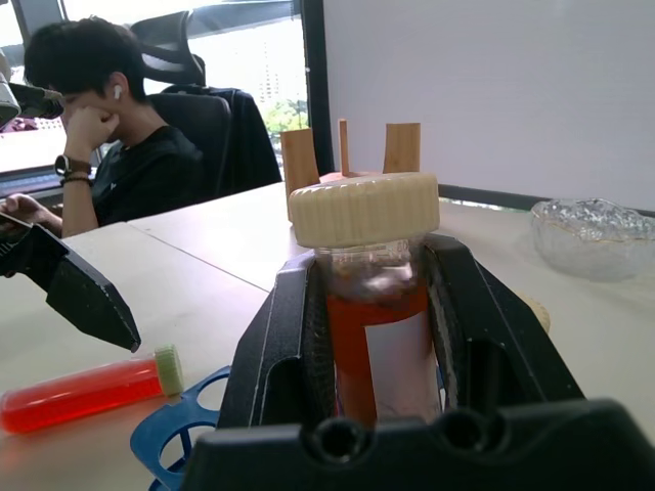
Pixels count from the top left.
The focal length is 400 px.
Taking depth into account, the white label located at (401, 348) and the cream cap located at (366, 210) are 3.2 cm apart.
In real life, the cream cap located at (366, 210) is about 3.0 cm long.
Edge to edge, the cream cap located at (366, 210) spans 1.3 cm.
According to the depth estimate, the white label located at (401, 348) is 8.8 cm from the camera.
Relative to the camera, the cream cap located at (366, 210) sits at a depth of 7.8 cm.
